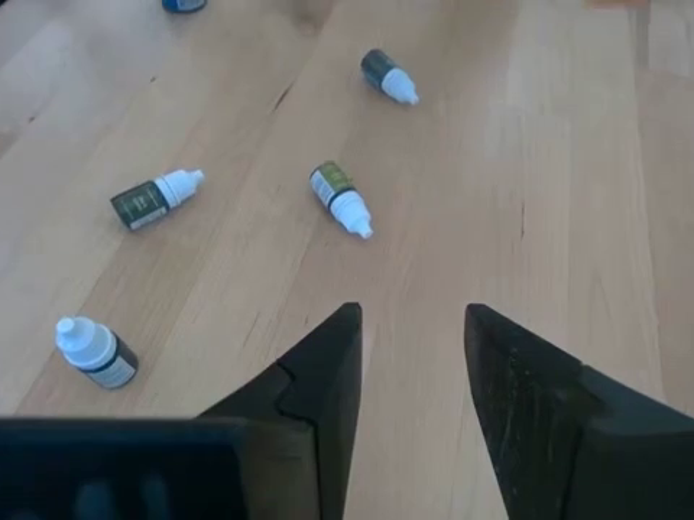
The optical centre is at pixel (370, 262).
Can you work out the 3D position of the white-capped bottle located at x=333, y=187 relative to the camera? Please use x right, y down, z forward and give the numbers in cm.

(-1.8, -3.9, 24.9)

